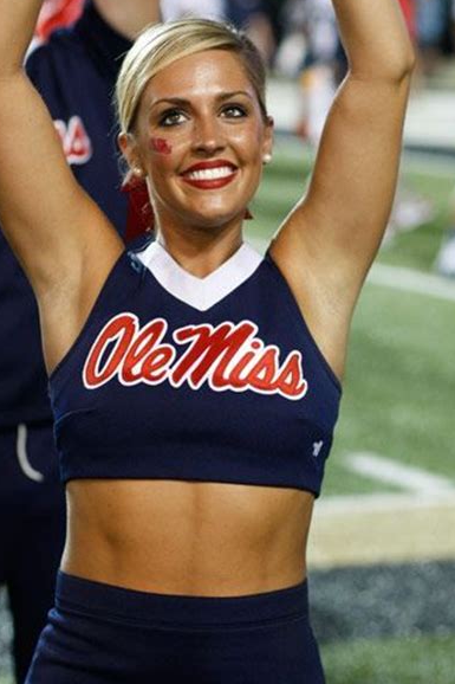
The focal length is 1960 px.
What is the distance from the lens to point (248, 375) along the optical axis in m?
2.76

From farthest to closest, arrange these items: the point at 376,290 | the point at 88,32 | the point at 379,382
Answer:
the point at 376,290
the point at 379,382
the point at 88,32

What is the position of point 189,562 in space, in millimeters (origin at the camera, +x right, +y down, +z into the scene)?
(-53, 308, 2737)

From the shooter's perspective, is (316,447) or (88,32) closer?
(316,447)

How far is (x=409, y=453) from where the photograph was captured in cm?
763

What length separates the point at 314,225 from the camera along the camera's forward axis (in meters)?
2.91

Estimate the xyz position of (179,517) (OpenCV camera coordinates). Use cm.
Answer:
(-7, 25, 274)

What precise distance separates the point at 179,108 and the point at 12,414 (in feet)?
3.21

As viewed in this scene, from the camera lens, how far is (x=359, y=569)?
6.22 meters

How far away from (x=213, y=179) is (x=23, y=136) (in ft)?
1.00

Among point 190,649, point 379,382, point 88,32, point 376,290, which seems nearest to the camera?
point 190,649

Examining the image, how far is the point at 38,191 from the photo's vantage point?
9.44 feet

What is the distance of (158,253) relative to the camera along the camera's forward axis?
9.53 ft

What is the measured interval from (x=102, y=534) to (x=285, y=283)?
455 mm

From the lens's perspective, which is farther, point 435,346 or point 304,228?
point 435,346

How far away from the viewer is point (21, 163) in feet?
9.43

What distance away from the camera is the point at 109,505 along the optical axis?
276 cm

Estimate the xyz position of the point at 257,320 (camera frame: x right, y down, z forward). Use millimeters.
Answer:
(43, -31, 2819)

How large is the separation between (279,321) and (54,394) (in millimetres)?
344

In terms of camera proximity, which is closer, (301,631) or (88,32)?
(301,631)

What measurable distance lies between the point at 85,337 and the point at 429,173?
50.6 ft

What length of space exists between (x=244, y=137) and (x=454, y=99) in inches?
1092

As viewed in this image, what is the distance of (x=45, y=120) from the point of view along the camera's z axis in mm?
2912
